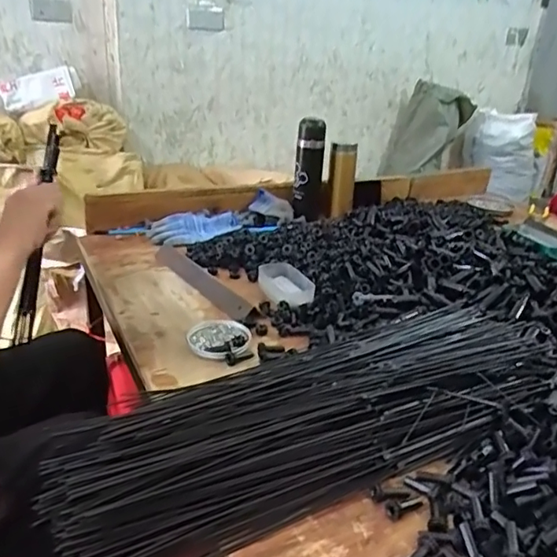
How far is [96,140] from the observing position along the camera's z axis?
2.202m

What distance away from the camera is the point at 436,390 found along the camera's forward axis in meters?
0.615

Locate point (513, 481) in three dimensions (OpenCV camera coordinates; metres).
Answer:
(0.225, 0.195, 0.530)

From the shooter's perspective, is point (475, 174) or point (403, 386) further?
point (475, 174)

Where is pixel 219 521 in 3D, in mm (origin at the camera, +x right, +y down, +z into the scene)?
(-54, 219, 499)

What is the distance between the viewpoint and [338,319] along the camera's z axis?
82.7cm

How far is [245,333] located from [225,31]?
1.979 metres

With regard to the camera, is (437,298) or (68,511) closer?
(68,511)

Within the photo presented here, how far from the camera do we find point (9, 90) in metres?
2.470

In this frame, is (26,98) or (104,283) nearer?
(104,283)

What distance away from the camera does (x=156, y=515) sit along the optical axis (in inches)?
19.26

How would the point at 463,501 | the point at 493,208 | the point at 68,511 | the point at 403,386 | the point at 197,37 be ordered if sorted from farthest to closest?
1. the point at 197,37
2. the point at 493,208
3. the point at 403,386
4. the point at 463,501
5. the point at 68,511

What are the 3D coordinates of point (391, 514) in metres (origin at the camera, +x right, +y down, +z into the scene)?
(0.108, 0.224, 0.528)

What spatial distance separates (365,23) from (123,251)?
2.094 meters

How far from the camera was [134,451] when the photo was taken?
54.0 cm

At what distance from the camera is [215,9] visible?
2.353 metres

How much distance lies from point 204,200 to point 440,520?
0.861 meters

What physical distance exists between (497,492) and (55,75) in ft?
7.852

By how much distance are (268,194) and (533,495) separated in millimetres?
859

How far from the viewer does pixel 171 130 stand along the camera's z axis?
2.542 metres

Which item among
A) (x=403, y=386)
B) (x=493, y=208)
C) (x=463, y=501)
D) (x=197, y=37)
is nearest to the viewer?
(x=463, y=501)

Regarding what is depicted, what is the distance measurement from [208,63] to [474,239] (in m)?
1.747

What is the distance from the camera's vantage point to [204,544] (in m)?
0.490
